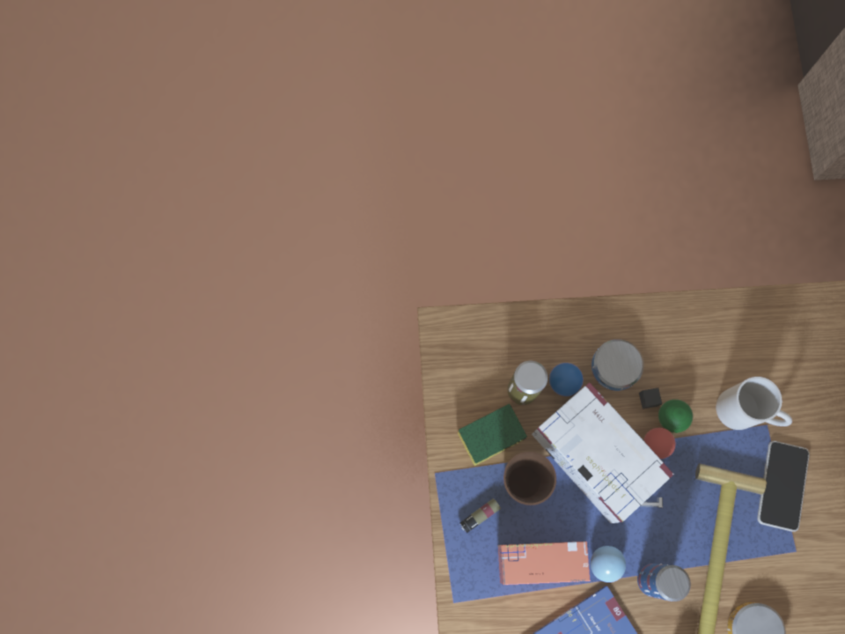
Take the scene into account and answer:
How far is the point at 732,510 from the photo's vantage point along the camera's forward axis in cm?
155.8

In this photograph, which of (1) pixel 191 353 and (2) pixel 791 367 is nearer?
(2) pixel 791 367

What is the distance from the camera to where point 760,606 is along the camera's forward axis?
4.954 feet

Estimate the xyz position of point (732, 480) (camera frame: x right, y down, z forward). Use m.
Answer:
(0.514, 0.270, 1.564)

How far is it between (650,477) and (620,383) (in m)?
0.17

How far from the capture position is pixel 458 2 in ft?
9.02

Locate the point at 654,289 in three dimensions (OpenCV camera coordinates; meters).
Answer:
(0.625, -0.075, 2.546)

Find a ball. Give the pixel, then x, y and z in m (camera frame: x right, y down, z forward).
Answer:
(566, 379), at (0.240, 0.103, 1.575)

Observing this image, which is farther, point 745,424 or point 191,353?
point 191,353

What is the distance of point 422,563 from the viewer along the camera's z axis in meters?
2.38

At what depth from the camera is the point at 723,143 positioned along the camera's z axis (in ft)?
8.68

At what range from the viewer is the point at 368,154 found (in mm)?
2637

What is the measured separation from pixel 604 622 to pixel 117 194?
5.826 feet

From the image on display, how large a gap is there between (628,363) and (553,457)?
204mm

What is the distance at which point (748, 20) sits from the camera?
273.6 cm

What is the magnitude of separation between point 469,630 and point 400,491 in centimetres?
89.6

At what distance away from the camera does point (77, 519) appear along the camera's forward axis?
7.874 feet
